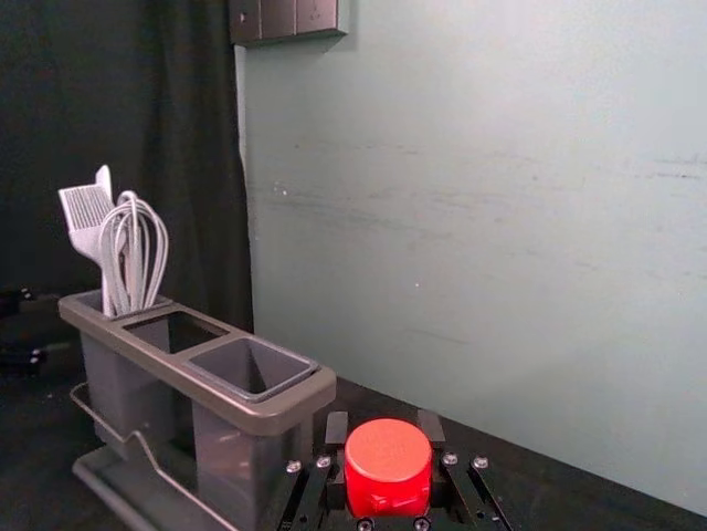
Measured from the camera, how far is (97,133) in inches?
31.45

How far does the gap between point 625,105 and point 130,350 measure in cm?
64.9

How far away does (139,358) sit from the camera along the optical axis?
0.871ft

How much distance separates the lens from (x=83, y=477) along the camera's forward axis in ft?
1.165

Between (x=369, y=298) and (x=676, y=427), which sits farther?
(x=369, y=298)

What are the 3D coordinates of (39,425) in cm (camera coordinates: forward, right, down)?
(43.1, -31.3, 15.9)

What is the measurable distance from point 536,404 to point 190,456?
1.883 feet

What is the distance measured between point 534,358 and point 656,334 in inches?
6.94

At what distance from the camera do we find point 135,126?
838 mm

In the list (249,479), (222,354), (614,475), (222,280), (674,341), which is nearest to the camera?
(249,479)

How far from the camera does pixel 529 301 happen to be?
699 millimetres

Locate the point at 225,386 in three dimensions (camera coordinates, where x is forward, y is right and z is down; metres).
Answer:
(0.224, -0.065, 0.062)

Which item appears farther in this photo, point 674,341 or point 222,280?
point 222,280

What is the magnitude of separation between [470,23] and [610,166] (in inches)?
11.74

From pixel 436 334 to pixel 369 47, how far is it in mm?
526

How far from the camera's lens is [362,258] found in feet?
2.818

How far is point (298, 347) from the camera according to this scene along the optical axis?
3.308 feet

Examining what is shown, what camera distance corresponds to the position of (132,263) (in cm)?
32.5

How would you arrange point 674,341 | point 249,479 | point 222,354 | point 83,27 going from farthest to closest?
point 83,27, point 674,341, point 222,354, point 249,479

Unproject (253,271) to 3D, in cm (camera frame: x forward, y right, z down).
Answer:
(103.6, -23.6, 1.2)

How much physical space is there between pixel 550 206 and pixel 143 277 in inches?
22.38

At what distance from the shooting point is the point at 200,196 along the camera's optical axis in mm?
943

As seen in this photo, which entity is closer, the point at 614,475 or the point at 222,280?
the point at 614,475
